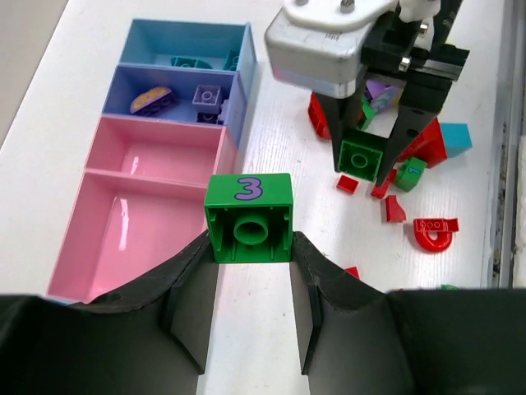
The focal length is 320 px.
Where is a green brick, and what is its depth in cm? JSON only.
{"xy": [247, 206], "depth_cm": 11.4}
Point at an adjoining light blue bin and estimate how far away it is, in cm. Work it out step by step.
Position in the image: (156, 43)
Endpoints: (131, 27), (255, 63)
Size in the image = sqrt((255 - 131)^2 + (63 - 27)^2) = 129 px
True size: about 17.7 cm
Depth = focal length * true size / size in the image = 320 * 17.7 / 129 = 43.9 cm
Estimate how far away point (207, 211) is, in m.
0.117
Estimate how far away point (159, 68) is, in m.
0.412
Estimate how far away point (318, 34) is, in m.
0.125
